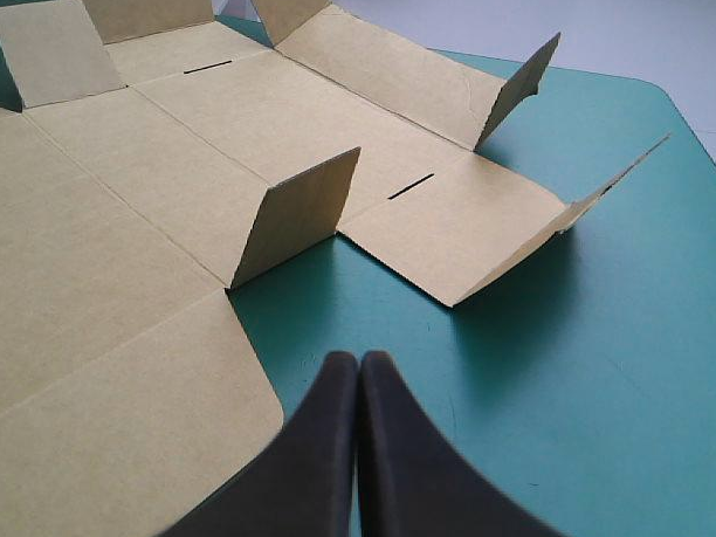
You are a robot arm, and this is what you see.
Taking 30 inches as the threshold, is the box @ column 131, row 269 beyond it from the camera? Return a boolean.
False
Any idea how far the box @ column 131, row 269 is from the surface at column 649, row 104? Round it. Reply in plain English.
Somewhere around 23 inches.
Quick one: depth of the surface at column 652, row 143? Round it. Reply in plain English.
Maybe 23 inches.
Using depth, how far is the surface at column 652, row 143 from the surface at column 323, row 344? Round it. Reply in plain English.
Just about 17 inches.
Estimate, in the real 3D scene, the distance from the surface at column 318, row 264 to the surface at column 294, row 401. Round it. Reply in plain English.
Around 4 inches.
